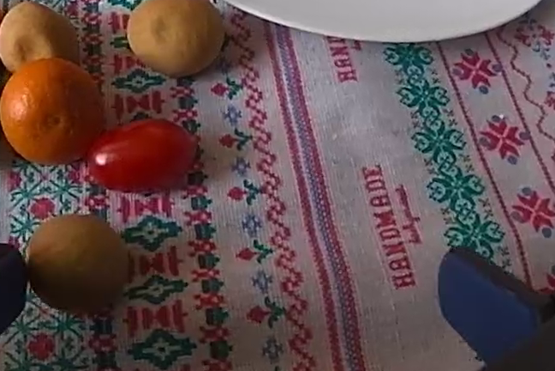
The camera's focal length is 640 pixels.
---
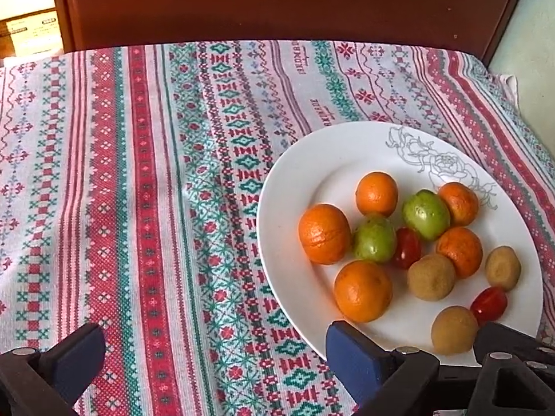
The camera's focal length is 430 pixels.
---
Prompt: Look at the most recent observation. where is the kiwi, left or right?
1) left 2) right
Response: 2

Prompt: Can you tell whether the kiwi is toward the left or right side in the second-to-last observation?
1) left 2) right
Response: 1

